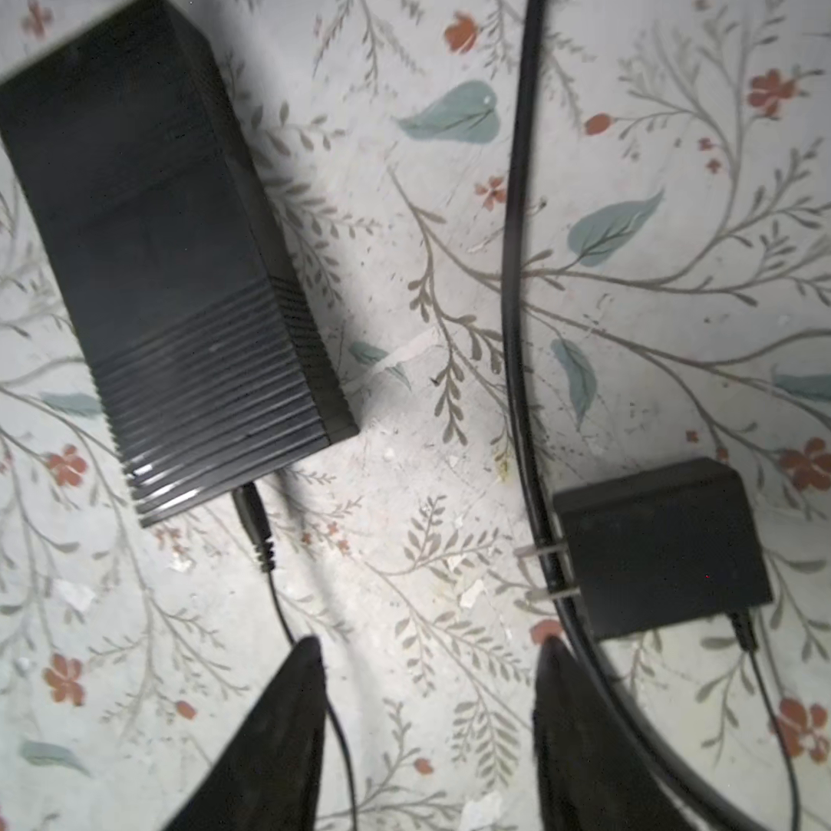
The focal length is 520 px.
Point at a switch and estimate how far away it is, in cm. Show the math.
Location: (167, 240)
Edge pixels: (80, 35), (251, 481)
Size in the image = sqrt((251 - 80)**2 + (481 - 35)**2) = 478 px
Actual size ~ 13.7 cm
Distance = focal length * actual size / size in the image = 520 * 13.7 / 478 = 14.9 cm
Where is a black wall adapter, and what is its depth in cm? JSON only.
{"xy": [662, 547], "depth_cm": 13.8}
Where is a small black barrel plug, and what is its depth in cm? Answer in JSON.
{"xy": [253, 525], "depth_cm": 16.3}
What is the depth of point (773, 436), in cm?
15.8
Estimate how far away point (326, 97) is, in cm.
17.5
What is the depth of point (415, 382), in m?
0.172
